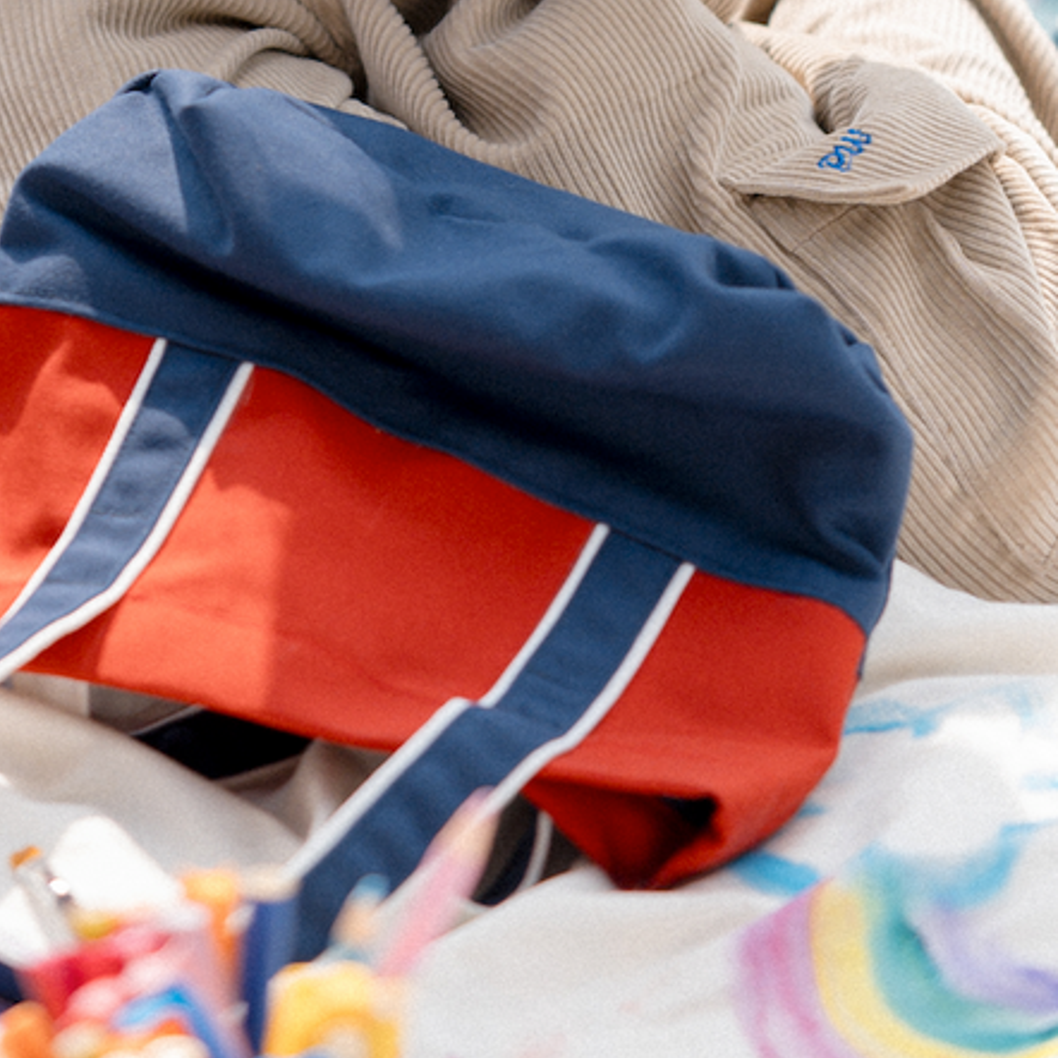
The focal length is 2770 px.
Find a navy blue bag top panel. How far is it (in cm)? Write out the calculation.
Location: (482, 324)
Edges: (44, 159), (906, 489)
Size in the image = sqrt((906 - 44)^2 + (489 - 159)^2) = 923 px
Actual size ≈ 32.0 cm
Distance = focal length * actual size / size in the image = 2770 * 32.0 / 923 = 96.0 cm
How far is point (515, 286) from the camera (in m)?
0.942
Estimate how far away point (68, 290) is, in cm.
100.1
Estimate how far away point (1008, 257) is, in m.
1.115
